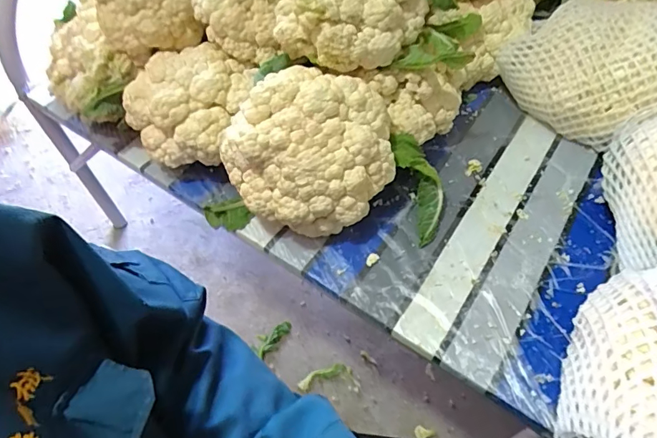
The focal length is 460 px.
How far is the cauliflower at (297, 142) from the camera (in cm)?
51.0
